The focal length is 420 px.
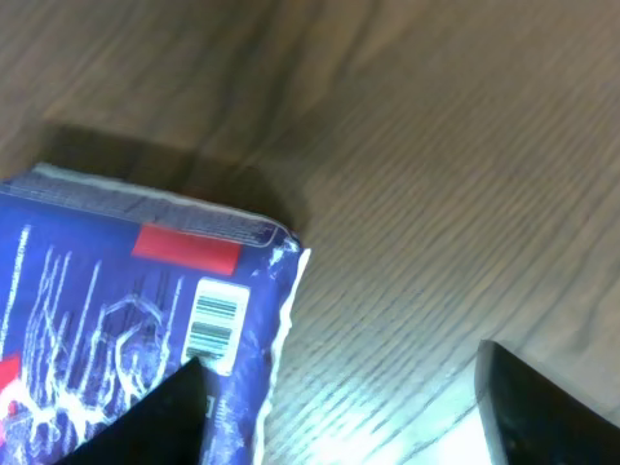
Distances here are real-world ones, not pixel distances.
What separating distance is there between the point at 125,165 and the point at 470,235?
173 millimetres

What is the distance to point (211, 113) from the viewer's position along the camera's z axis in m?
0.207

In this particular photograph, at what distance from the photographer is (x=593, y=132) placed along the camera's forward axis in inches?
7.76

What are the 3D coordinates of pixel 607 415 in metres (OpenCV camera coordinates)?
(0.152, 0.093, 0.203)

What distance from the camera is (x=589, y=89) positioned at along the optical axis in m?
0.196

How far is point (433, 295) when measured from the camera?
20.5 centimetres

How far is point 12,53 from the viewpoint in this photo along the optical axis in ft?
0.695

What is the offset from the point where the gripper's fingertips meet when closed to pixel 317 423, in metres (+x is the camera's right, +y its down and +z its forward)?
(-0.002, 0.062, 0.117)

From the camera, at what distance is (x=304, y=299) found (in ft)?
0.686

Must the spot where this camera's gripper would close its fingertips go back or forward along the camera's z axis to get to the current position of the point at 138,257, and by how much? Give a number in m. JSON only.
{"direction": "forward", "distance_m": 0.058}

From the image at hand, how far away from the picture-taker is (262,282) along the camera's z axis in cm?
15.3

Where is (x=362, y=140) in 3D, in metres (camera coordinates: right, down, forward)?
(0.026, -0.045, 0.204)

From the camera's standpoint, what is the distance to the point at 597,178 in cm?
19.8

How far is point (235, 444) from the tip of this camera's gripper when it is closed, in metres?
0.085

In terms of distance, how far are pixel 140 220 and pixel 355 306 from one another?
10.7cm

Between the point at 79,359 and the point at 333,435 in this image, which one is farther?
the point at 333,435

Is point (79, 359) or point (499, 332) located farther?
point (499, 332)

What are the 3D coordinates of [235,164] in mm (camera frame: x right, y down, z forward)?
(-36, -33, 208)

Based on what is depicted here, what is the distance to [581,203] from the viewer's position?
0.199 m

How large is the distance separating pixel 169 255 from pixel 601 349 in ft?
0.688

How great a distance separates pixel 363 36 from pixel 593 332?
18.7 centimetres

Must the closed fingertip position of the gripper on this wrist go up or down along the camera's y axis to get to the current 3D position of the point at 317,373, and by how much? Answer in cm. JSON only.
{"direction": "down", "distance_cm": 3.6}

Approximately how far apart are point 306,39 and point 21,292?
0.527 ft

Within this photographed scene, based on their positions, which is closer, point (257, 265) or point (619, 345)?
point (257, 265)

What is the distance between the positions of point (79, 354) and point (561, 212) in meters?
0.219
